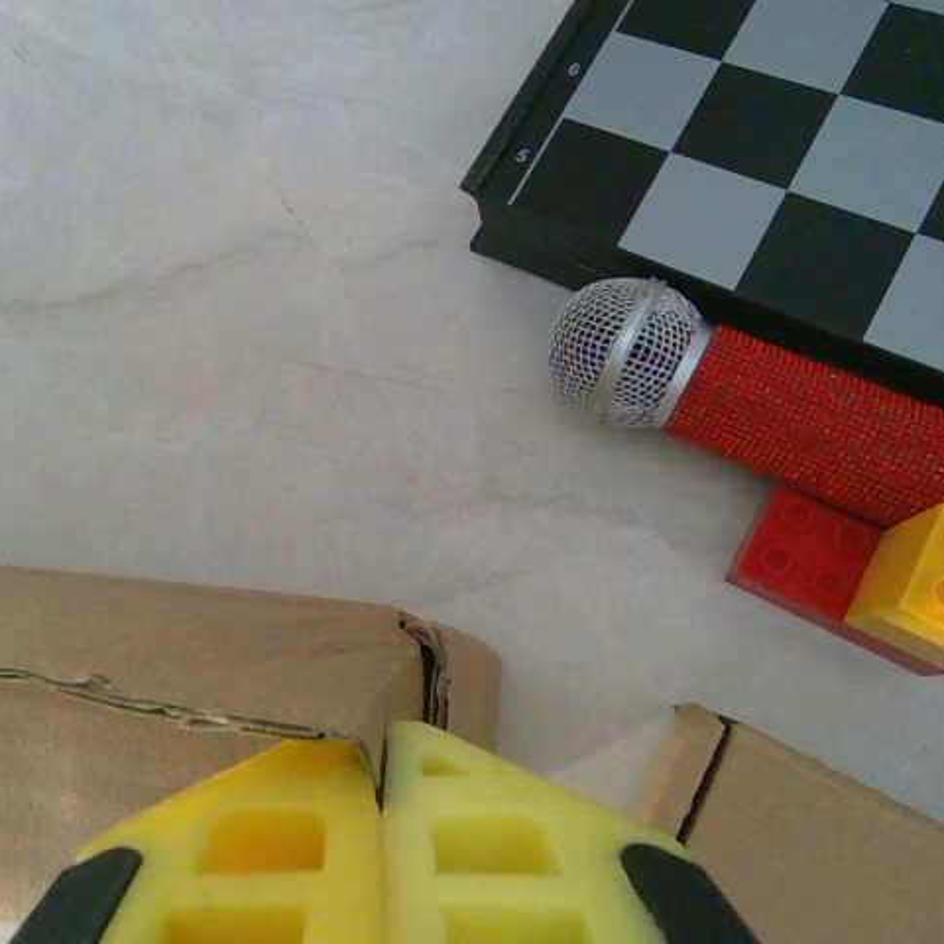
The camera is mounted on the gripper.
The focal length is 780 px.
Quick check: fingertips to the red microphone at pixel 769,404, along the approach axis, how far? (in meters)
0.151
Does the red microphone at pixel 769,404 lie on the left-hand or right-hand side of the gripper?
right
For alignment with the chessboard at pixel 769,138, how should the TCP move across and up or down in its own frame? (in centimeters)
13.2 right, 6.0 up
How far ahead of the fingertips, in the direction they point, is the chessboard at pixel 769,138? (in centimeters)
21.1
